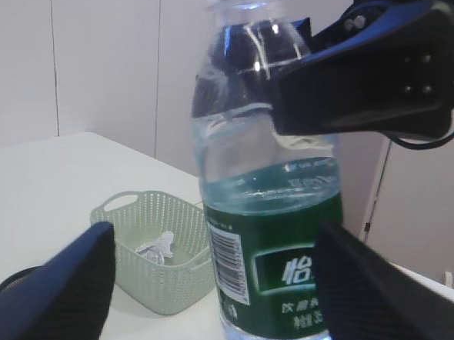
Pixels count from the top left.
Is the basket located at column 169, row 288 to the gripper's left or to its right?
Options: left | right
Answer: left
Is the bottle located at column 270, row 185 to the gripper's left or to its right?
Options: left | right
Answer: right
How far is the bottle located at column 270, row 185 beyond where the jaws currently end, along the gripper axis?
Options: 0.036 m | 0.013 m | 0.021 m
Answer: 0.036 m
How far forward of the tool tip is the basket located at column 169, row 288, along the tool axis?
Options: 0.160 m | 0.538 m | 0.293 m | 0.087 m
Answer: 0.293 m
